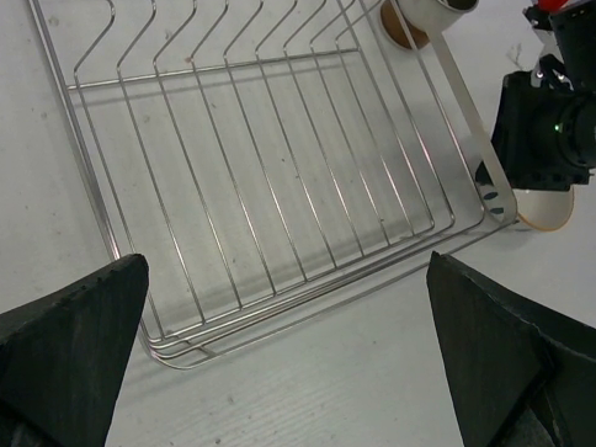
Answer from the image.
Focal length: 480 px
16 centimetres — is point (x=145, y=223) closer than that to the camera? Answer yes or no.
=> no
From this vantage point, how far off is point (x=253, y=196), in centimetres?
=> 41.5 centimetres
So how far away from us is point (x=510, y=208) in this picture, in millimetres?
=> 390 millimetres
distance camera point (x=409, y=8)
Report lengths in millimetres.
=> 482 millimetres
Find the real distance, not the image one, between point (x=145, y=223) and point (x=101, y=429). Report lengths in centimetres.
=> 26.4 centimetres
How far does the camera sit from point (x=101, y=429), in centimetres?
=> 12.2 centimetres
